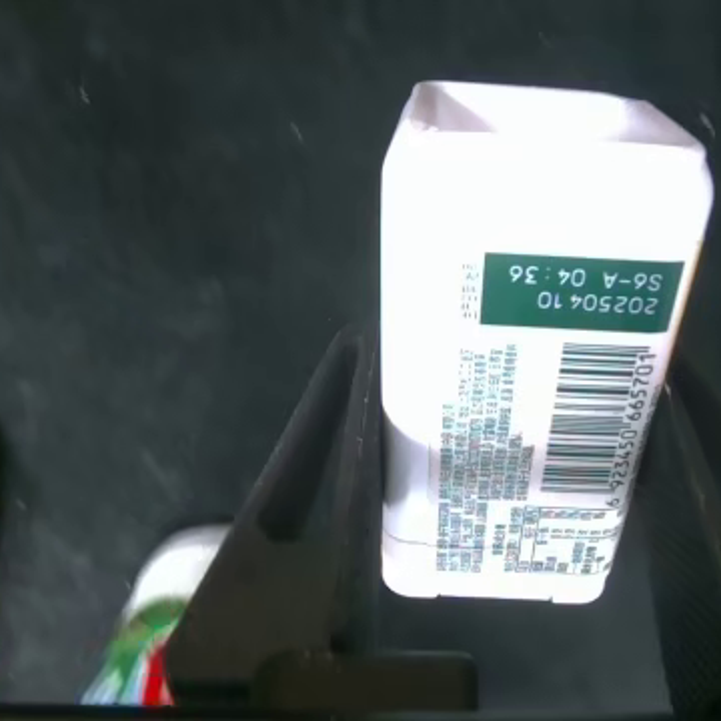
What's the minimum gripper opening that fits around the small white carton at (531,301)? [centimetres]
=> 4.4 cm
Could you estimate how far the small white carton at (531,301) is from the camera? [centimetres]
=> It's about 9.3 cm away.
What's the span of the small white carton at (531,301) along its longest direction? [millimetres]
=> I'd guess 92 mm.
